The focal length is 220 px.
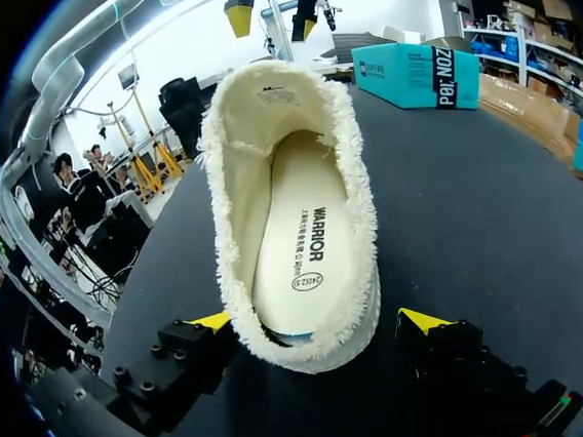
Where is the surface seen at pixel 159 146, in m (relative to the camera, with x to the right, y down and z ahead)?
(-2.029, -1.100, 2.708)

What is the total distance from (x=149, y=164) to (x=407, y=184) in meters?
3.687

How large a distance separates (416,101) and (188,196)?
456mm

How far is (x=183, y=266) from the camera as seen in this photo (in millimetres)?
188

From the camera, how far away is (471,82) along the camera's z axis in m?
0.282

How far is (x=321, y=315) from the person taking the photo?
0.249 feet

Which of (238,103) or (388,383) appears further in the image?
(238,103)

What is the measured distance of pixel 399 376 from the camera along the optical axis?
3.10 inches

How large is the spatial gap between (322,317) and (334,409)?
6.1 cm

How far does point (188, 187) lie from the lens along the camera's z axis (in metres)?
0.324

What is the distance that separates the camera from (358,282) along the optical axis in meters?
0.074

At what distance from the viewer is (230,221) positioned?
0.095 meters

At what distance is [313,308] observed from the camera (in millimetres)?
80

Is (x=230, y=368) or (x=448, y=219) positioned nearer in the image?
(x=230, y=368)

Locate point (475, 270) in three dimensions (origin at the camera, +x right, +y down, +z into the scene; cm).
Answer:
(12.5, 3.5, 10.4)

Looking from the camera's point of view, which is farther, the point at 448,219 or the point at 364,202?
the point at 448,219

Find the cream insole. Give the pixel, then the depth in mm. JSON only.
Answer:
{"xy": [302, 244], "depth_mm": 109}
